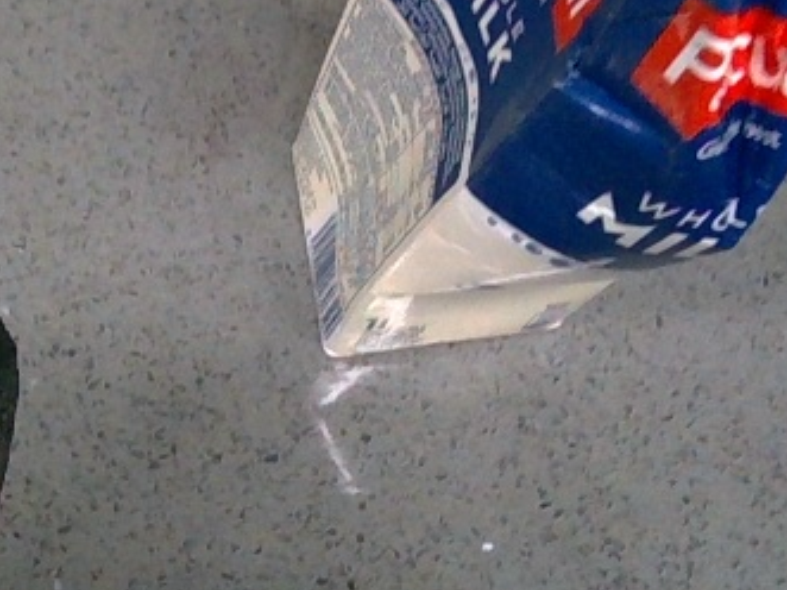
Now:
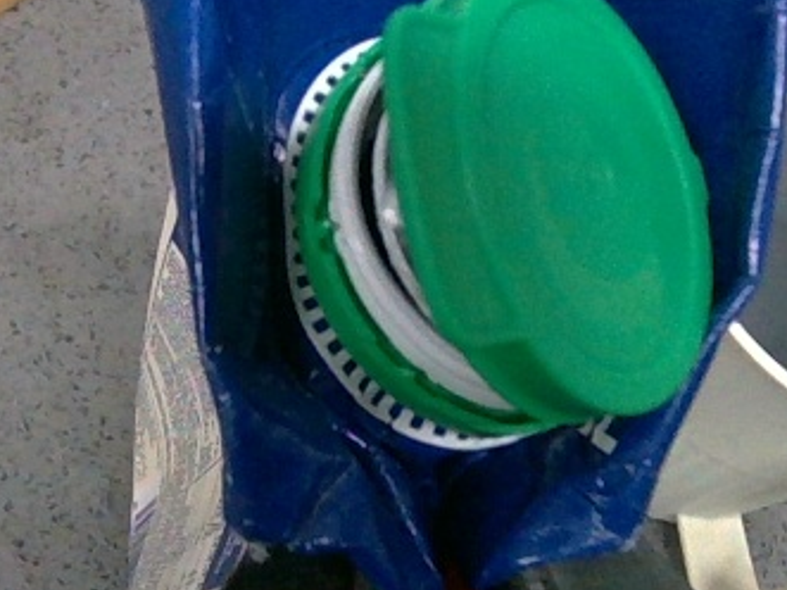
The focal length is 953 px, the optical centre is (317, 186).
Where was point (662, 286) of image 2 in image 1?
moved
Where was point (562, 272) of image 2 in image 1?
moved
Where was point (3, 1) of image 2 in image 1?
out of view
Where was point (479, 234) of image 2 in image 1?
moved
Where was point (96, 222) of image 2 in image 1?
out of view
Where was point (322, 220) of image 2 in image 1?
moved
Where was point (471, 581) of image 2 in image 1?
on the gripper
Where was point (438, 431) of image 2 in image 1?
on the gripper
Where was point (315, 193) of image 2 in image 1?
moved
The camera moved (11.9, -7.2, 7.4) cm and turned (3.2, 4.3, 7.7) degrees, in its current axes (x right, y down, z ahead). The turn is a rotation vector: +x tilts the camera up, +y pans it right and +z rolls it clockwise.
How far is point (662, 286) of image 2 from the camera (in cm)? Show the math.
Match in image 1: it moved, so can't triangulate
Depth by eye ≈ 6.6 cm
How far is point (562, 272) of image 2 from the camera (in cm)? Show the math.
Match in image 1: it moved, so can't triangulate
Depth by eye ≈ 6.2 cm
